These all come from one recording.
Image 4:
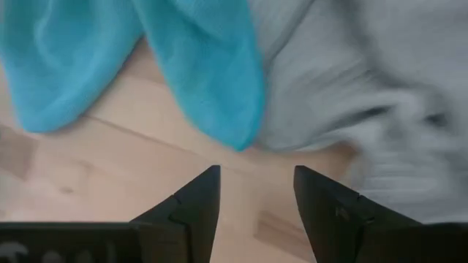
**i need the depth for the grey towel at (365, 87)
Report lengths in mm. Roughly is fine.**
148 millimetres

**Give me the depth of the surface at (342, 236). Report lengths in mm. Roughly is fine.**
67 millimetres

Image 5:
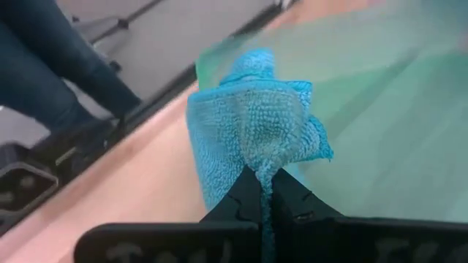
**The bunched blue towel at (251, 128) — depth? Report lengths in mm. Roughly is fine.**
94 millimetres

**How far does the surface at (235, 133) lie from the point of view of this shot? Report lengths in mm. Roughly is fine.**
104 millimetres

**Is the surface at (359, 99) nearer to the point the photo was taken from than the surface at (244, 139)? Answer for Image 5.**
no

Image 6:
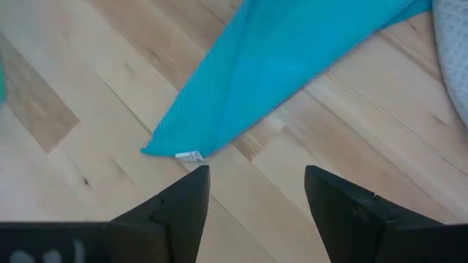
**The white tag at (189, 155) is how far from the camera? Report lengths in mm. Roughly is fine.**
204 millimetres

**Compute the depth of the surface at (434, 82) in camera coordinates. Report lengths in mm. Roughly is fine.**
194 millimetres

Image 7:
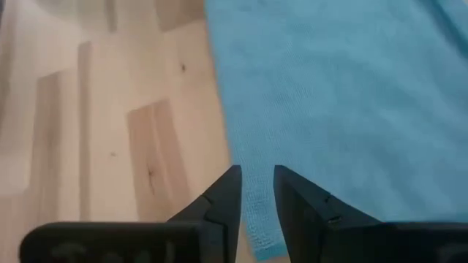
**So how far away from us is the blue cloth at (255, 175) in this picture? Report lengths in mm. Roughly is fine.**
151 millimetres

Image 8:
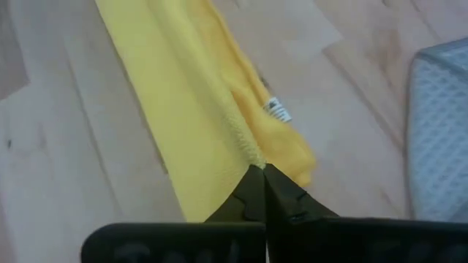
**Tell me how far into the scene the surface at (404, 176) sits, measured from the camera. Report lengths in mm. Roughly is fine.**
155 millimetres

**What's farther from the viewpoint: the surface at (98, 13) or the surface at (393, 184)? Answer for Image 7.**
the surface at (98, 13)

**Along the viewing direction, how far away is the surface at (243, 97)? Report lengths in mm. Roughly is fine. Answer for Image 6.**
204 millimetres

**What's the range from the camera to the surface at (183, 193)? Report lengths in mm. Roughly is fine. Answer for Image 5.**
199 millimetres

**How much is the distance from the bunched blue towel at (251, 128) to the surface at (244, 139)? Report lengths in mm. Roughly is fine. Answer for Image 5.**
7 millimetres

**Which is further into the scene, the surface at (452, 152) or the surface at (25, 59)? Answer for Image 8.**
the surface at (25, 59)

